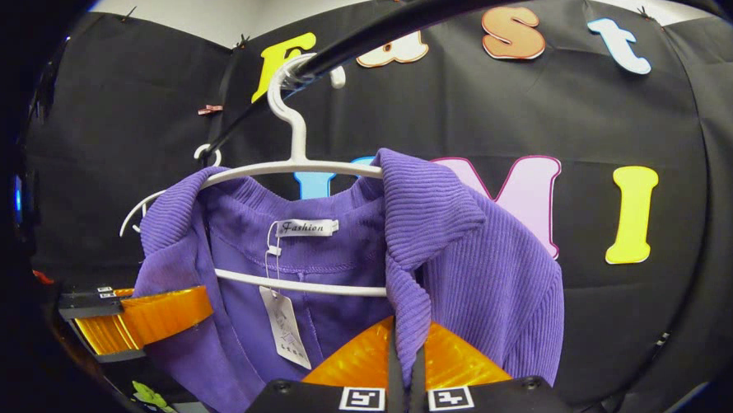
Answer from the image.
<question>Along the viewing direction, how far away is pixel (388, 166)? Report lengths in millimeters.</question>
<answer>approx. 154 millimeters</answer>
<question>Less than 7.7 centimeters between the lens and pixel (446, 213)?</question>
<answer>no</answer>
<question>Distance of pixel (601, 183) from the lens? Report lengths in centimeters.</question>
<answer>approx. 42.5 centimeters</answer>
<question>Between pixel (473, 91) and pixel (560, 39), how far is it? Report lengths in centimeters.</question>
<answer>approx. 36.6 centimeters</answer>
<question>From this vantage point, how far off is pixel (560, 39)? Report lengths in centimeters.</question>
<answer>approx. 44.5 centimeters</answer>
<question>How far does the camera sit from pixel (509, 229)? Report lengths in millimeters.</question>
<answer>approx. 143 millimeters</answer>
